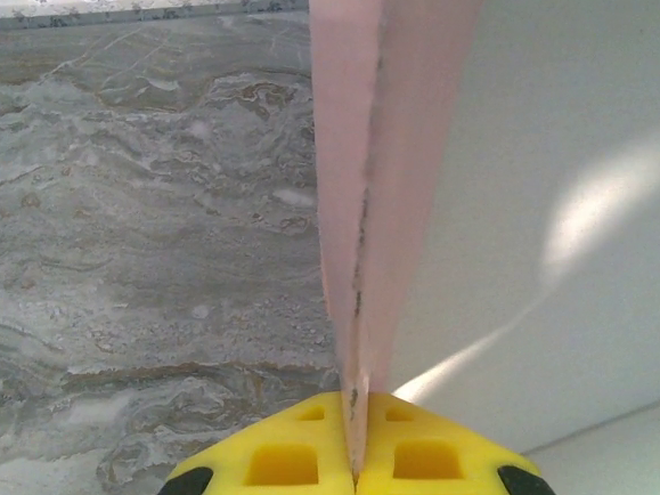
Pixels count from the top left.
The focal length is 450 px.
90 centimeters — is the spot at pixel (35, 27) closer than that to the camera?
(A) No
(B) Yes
B
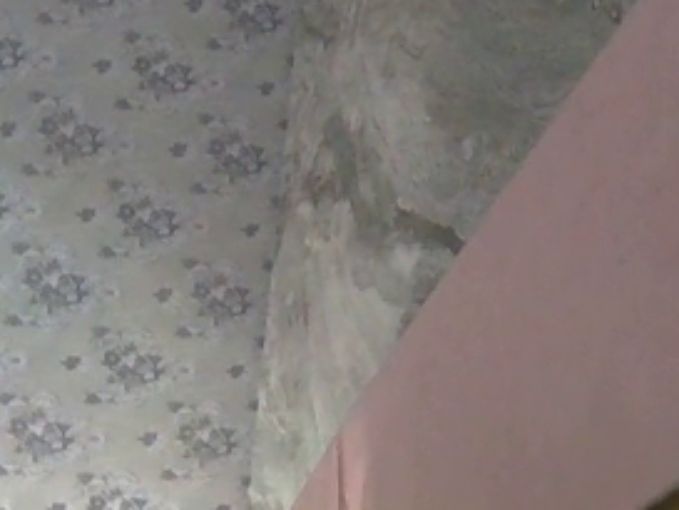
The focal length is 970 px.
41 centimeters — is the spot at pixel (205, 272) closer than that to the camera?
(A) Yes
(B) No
B
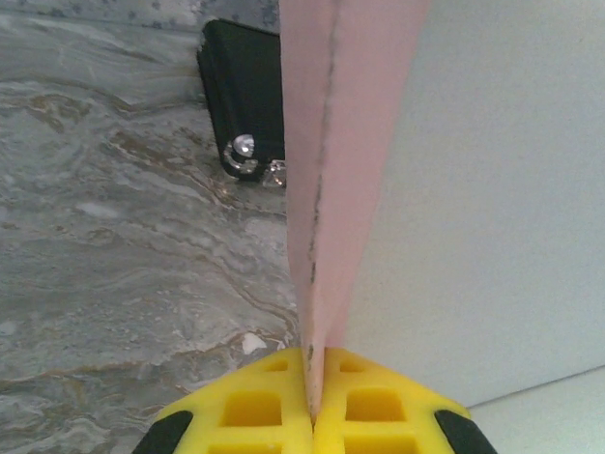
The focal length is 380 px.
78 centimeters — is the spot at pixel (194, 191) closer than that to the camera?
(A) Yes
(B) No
A
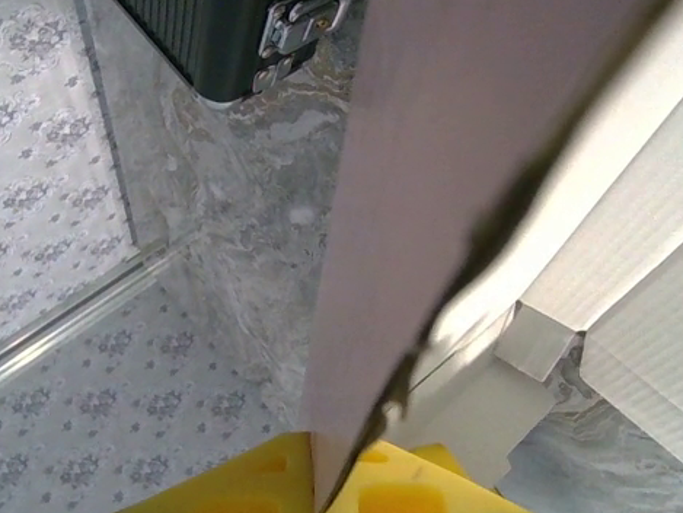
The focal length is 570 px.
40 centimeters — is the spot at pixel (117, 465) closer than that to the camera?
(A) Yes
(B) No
B
